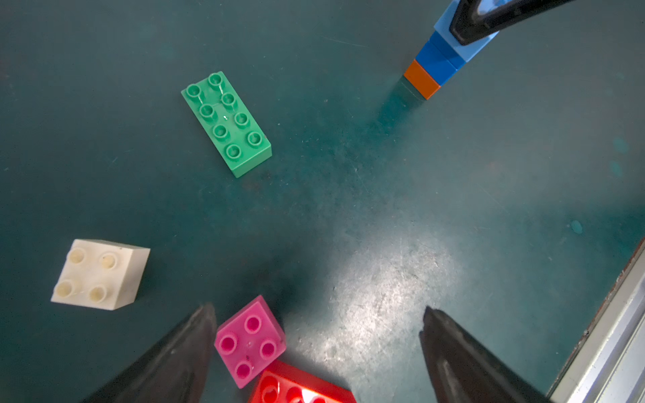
Which is farther from the gripper's fingertips, the green brick seen at (231, 128) or the pink brick seen at (249, 340)?
Answer: The green brick
Does a 30 centimeters forward stroke of the gripper carry the fingertips past the blue block seen at (431, 59)?
Answer: Yes
Going by the photo, to move the blue block seen at (431, 59) to where the pink brick seen at (249, 340) is, would you go right or left?
Answer: Left
Judging by the image, which way, down or up, should the green brick seen at (231, 128) go to reach the blue block seen at (431, 59)?
Answer: Up
